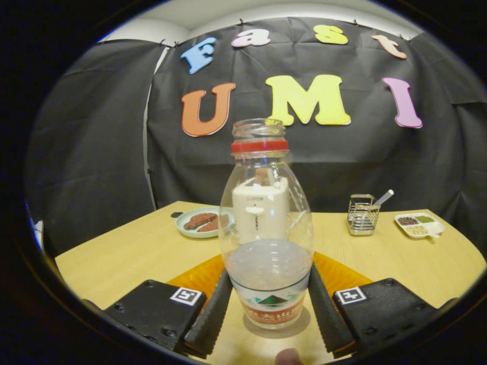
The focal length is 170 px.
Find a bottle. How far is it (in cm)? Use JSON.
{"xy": [265, 225], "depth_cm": 8.8}
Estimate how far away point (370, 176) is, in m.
0.583
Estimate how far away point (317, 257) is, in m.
0.124
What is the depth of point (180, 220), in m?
0.495
